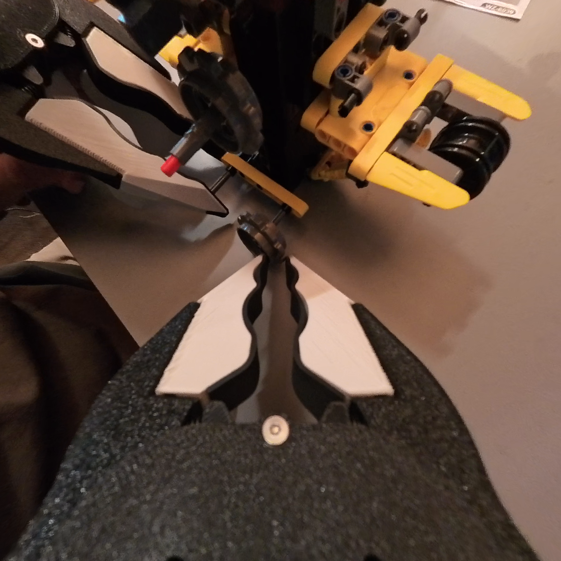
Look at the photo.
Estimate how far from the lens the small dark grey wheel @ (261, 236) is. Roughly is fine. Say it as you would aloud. Fourteen centimetres.
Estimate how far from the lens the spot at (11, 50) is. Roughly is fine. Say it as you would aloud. Ten centimetres.
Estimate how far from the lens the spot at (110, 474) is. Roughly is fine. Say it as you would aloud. Five centimetres.
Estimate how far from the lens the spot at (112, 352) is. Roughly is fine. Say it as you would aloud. Twenty-two centimetres.
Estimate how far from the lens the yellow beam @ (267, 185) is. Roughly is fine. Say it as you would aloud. Fifteen centimetres.
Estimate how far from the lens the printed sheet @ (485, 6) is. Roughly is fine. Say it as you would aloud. Nineteen centimetres.
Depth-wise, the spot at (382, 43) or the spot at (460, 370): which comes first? The spot at (382, 43).
